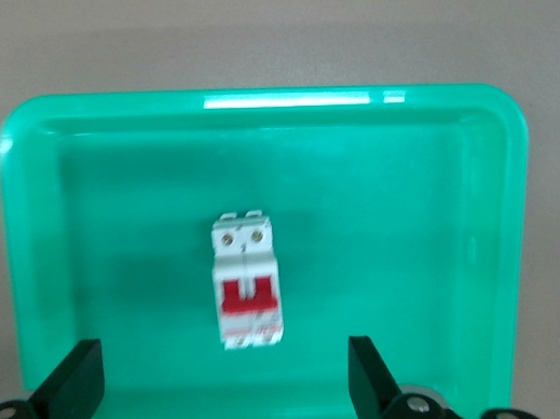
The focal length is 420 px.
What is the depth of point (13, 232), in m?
0.27
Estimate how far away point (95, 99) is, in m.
0.26
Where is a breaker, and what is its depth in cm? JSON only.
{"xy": [246, 271], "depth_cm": 23.6}
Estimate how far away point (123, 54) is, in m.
0.28
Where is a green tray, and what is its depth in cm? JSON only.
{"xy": [387, 186], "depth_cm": 29.2}
